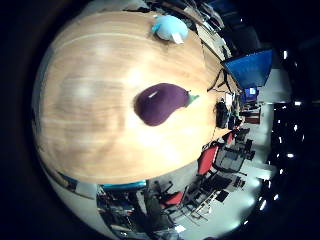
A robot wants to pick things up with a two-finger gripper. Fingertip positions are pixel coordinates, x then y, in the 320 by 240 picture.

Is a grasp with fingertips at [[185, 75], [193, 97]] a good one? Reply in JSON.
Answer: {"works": false, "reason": "finger_hits_object"}

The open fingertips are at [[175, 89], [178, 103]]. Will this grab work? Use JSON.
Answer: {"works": false, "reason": "too_narrow"}

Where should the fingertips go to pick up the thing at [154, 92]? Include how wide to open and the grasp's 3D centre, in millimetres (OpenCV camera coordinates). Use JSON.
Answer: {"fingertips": [[159, 81], [173, 114]], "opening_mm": 90, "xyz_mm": [-2, -26, 181]}

